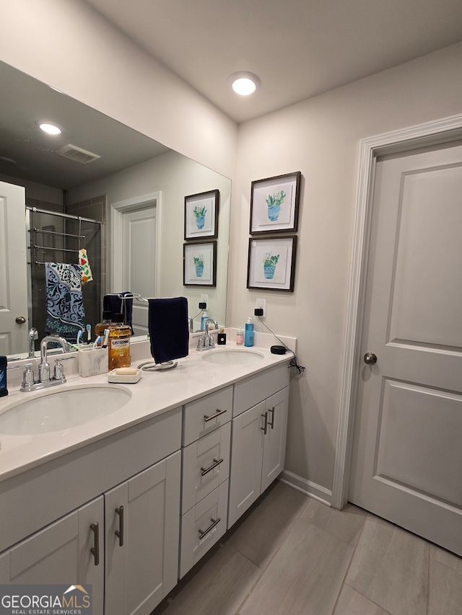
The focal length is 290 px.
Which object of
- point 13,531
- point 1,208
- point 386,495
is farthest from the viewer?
point 386,495

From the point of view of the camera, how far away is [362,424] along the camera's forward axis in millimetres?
1657

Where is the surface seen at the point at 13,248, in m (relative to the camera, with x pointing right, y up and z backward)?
(-0.81, 0.22, -1.07)

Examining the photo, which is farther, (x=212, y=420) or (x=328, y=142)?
(x=328, y=142)

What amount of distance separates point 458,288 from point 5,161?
6.45 feet

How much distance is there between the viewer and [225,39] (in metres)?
1.30

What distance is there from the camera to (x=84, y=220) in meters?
1.27

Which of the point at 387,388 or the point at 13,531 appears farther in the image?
the point at 387,388

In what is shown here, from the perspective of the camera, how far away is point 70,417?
1.08 m

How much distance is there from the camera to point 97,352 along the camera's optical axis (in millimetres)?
1247

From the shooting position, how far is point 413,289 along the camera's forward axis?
146 cm

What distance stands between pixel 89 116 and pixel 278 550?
2.16 metres

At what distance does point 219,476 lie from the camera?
1265 millimetres

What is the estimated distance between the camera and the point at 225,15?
118 centimetres

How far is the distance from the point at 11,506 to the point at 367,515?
1.76 metres

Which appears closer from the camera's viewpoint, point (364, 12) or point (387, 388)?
point (364, 12)

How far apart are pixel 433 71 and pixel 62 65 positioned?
160 cm

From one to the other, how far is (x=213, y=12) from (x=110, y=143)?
679mm

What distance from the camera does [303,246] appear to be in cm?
173

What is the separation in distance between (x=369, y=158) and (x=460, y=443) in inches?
58.7

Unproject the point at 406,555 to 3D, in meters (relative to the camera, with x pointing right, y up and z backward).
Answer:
(0.85, -1.20, -1.39)

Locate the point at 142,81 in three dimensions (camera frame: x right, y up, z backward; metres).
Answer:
(-0.42, 1.08, -1.37)

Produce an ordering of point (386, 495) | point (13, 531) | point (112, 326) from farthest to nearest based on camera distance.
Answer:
1. point (386, 495)
2. point (112, 326)
3. point (13, 531)
